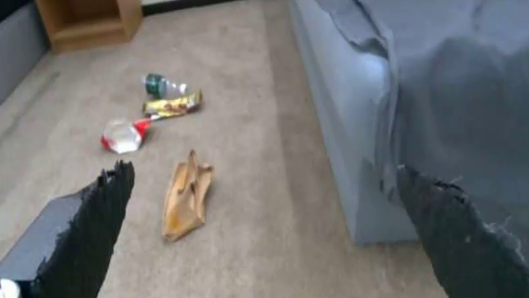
The span of the banana peel at <183, 213> from edge to edge is 4 inches.
